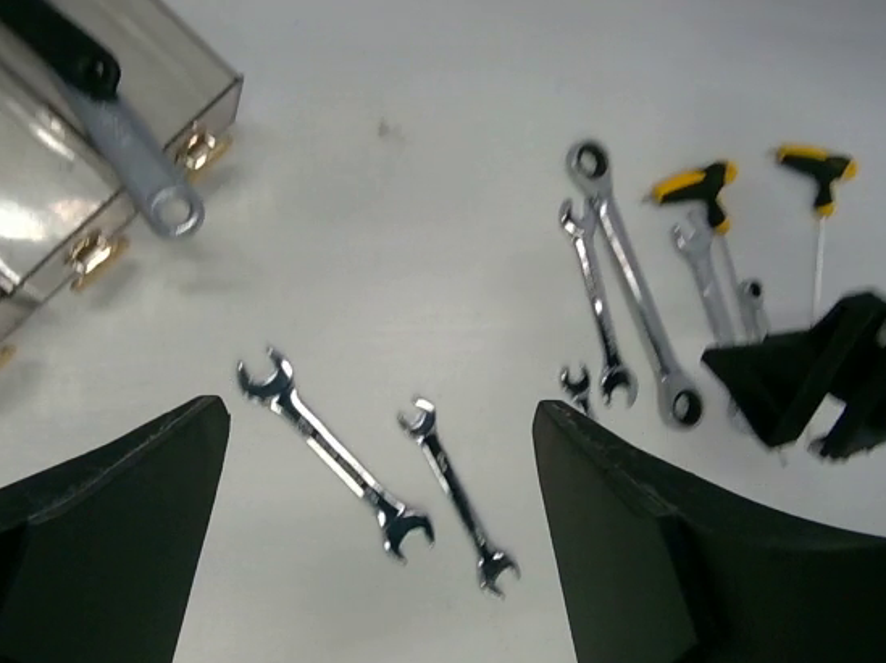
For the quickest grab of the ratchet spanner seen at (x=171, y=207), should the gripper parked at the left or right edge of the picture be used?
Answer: left
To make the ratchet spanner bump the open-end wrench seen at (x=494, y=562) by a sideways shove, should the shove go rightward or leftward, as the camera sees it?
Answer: rightward
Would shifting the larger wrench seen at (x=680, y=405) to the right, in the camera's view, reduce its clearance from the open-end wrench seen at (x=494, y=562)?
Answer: no
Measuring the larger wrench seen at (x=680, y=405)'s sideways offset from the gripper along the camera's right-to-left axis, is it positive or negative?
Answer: negative
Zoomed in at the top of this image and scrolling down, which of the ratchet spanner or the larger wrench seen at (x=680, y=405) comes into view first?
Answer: the ratchet spanner
